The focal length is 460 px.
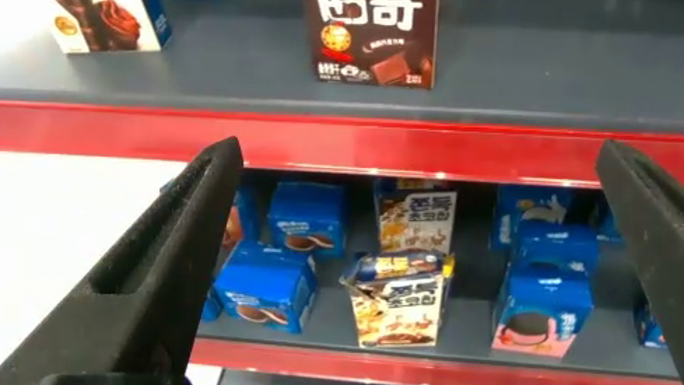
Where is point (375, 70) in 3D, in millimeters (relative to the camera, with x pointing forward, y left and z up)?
(326, -25, 88)

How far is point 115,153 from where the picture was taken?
1.197 feet

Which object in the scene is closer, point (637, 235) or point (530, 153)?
point (637, 235)

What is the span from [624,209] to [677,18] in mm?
388

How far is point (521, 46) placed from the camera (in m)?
0.358

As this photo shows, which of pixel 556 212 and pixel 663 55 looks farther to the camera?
pixel 556 212

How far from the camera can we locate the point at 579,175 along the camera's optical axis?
0.992 feet

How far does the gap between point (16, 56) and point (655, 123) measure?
500mm

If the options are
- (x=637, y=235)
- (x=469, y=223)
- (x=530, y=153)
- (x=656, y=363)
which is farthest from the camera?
(x=469, y=223)

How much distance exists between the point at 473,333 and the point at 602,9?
1.414 feet

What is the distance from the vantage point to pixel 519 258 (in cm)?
56.3

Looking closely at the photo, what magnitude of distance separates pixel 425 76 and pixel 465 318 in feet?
1.387

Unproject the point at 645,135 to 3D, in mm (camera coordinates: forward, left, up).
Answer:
(285, -203, 38)

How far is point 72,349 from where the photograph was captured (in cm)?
7.2

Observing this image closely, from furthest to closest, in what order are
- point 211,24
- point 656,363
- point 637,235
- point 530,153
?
point 656,363 → point 211,24 → point 530,153 → point 637,235

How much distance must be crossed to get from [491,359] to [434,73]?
1.373ft

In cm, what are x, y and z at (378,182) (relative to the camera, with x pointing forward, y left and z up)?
(61.3, -5.0, 1.3)

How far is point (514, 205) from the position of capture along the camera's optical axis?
645mm

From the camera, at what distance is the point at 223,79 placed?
1.164 ft

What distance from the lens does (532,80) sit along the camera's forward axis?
0.326 metres

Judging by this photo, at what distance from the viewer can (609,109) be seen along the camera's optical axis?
0.297 meters

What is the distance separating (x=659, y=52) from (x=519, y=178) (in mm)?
169

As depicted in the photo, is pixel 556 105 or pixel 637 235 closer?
pixel 637 235
